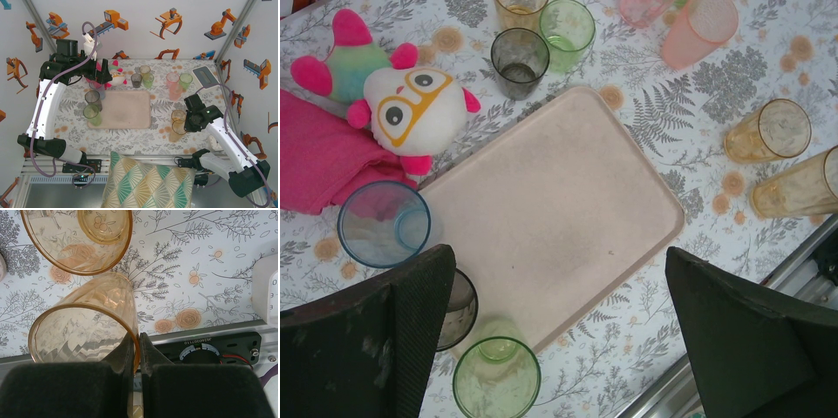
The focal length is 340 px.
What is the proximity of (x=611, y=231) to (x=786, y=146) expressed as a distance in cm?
27.9

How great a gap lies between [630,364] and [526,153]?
0.337 meters

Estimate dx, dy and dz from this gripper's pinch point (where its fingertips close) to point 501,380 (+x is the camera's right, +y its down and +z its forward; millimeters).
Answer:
(-67, 187, 259)

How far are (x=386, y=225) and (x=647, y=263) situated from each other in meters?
0.361

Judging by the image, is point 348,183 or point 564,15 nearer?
point 348,183

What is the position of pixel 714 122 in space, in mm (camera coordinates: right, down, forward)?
(255, -140, 544)

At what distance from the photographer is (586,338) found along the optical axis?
481 millimetres

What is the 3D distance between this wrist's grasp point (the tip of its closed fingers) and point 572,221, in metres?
0.341

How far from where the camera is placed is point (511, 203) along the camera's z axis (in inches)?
18.81

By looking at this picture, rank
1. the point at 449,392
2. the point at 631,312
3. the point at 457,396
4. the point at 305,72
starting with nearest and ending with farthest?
1. the point at 457,396
2. the point at 305,72
3. the point at 449,392
4. the point at 631,312

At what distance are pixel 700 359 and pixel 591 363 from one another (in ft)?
1.324

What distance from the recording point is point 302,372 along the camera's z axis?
6.3 centimetres

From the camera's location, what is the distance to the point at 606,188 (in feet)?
1.646

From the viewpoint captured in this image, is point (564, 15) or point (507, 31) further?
point (564, 15)

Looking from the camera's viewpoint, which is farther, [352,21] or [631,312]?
[631,312]

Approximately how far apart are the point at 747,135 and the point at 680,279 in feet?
1.412

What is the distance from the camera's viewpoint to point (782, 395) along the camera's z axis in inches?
2.79

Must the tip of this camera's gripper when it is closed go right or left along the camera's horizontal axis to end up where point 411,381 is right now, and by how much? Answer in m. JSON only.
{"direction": "left", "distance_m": 0.047}

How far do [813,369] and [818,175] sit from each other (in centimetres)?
46.8

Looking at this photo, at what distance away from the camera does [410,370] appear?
0.107 m

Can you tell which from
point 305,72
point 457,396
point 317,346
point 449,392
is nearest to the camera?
point 317,346

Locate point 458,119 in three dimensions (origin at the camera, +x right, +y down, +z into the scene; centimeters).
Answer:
(-12.0, -11.2, 42.5)

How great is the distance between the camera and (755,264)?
53.3 cm

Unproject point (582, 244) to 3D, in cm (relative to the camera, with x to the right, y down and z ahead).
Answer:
(3.8, 5.1, 48.8)

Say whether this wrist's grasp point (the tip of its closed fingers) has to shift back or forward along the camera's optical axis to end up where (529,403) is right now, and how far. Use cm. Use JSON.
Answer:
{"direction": "forward", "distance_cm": 17.7}

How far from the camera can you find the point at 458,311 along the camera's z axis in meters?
0.443

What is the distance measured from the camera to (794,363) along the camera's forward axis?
6.6 centimetres
